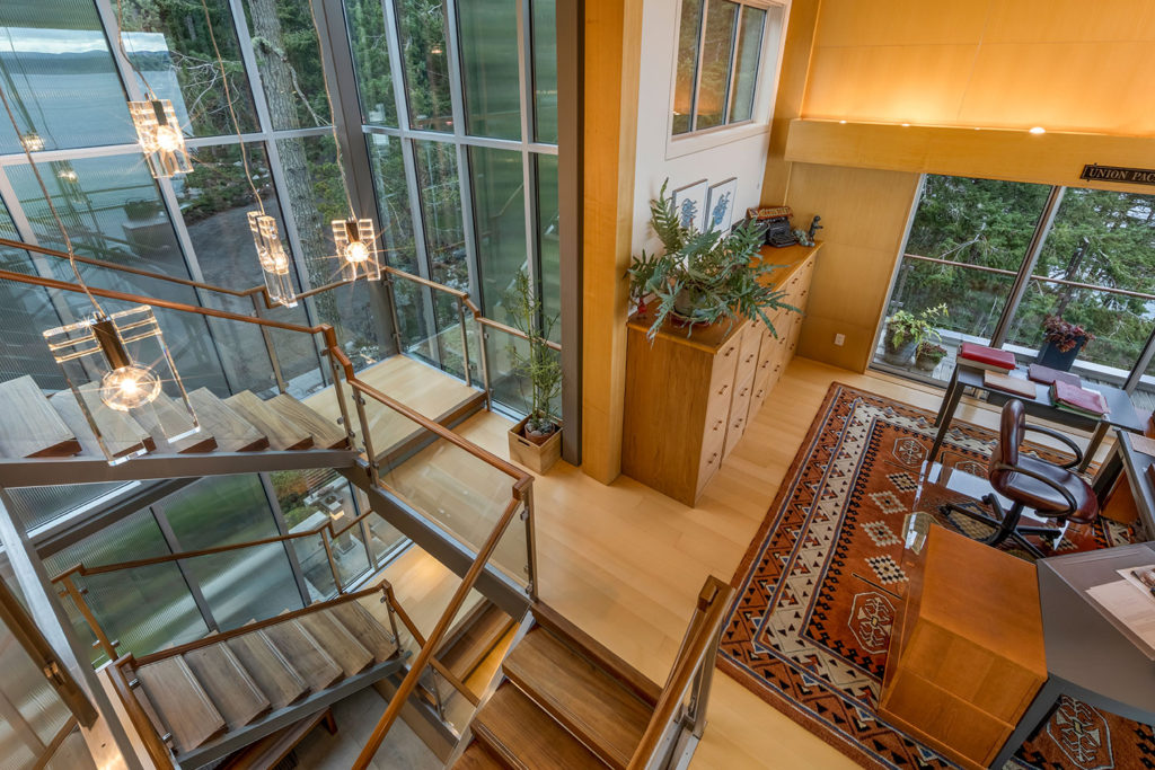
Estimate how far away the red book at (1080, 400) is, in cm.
388.3
